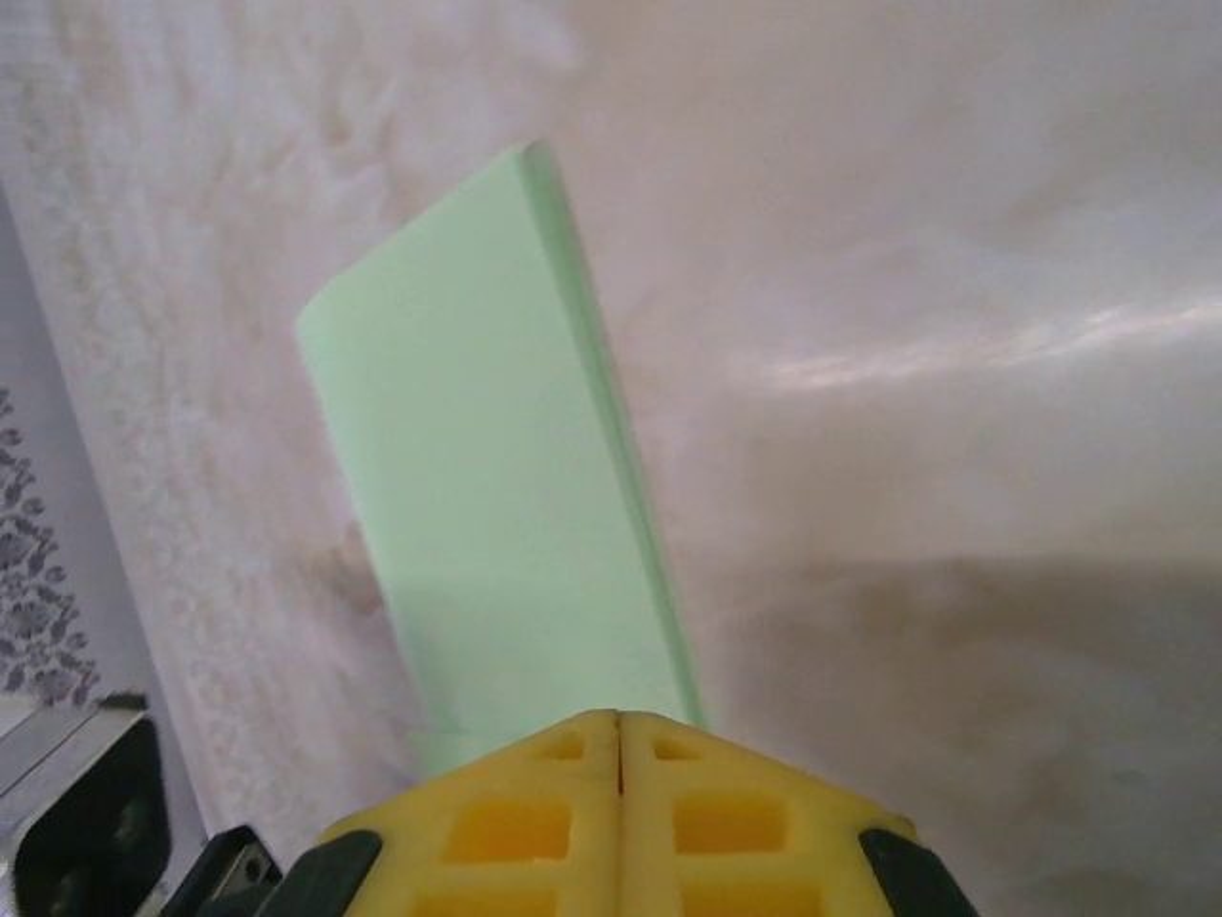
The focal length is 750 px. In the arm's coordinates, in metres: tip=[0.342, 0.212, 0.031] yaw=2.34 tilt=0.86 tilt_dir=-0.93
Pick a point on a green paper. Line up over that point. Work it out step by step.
Green paper: at (455, 354)
Going straight down, the gripper lands at: (727, 681)
Offset right in the image ≈ -0.066 m
Offset up in the image ≈ 0.037 m
Image right, in the arm's axes = (cos(yaw), sin(yaw)) = (cos(2.34), sin(2.34)) = (-0.696, 0.718)
Image up, in the arm's axes = (-sin(yaw), cos(yaw)) = (-0.718, -0.696)
Move = offset right * image right + offset up * image up = -0.066 * (-0.696, 0.718) + 0.037 * (-0.718, -0.696) = (0.019, -0.073) m
Goal = tip + move = (0.342, 0.212) + (0.019, -0.073) = (0.361, 0.139) m
Distance to move = sqrt(0.019^2 + (-0.073)^2) = 0.075 m
Lined up to begin with (within 0.02 m)? 0.075 >= 0.02, so no
